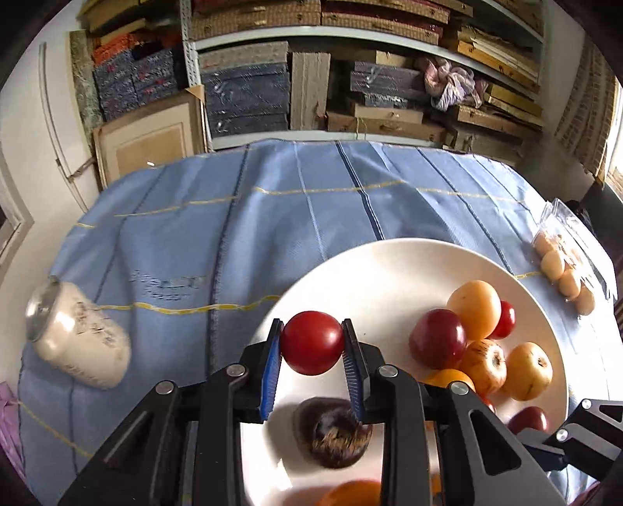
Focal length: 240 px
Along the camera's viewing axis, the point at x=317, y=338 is 10.0 centimetres out.
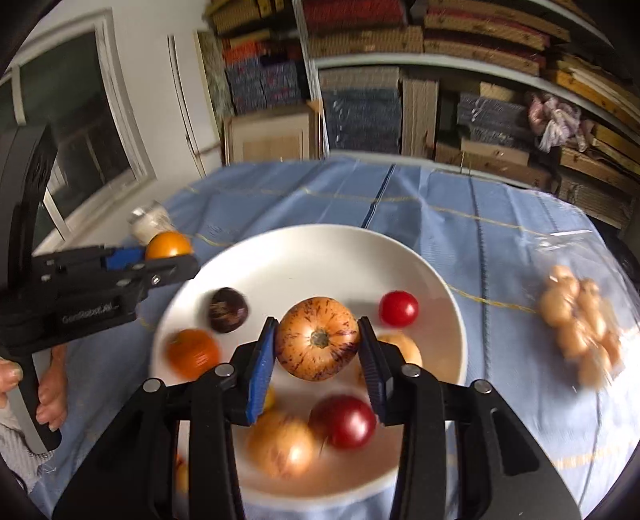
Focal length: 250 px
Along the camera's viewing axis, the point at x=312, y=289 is 24.3 centimetres out.
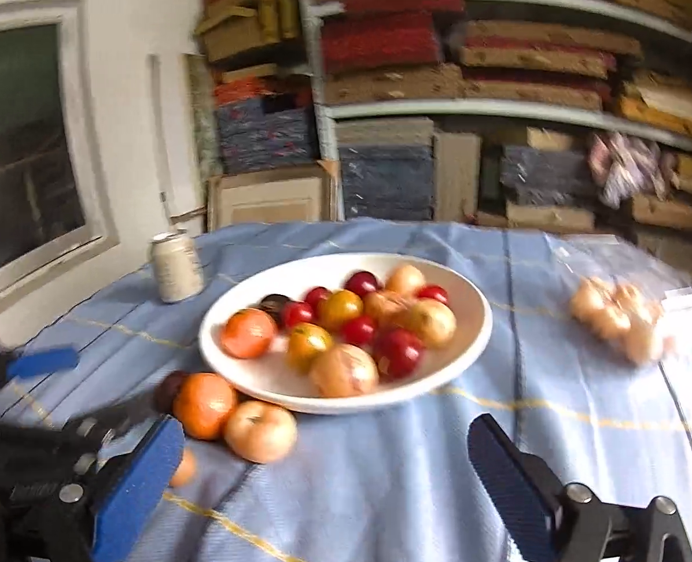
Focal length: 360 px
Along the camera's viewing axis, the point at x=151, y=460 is 8.0 centimetres out.
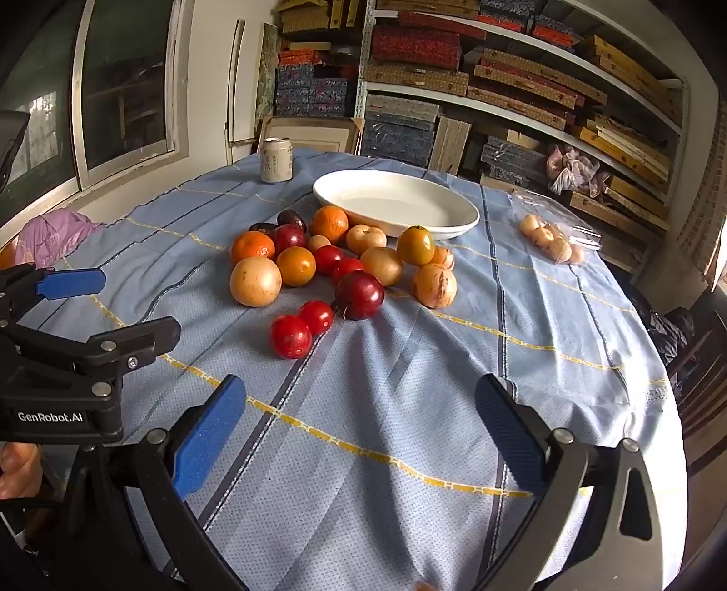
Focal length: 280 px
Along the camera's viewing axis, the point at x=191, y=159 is 116.7 centimetres out.
